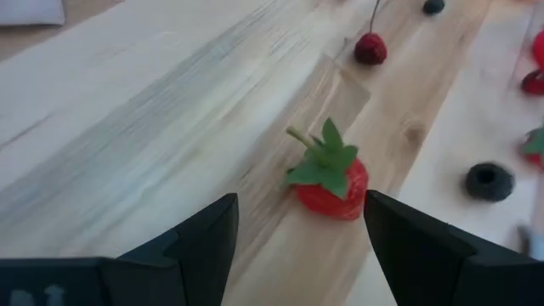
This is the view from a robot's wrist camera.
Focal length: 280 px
With zero at the image's left edge, would a horizontal ruler reading at the small red strawberry located at (x=327, y=178) exceed one at the dark berry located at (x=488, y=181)?
No.
Copying the photo's arrangement of the small red strawberry located at (x=327, y=178) and the dark berry onto a shelf, which side would the small red strawberry located at (x=327, y=178) occupy, left or right?
Left.
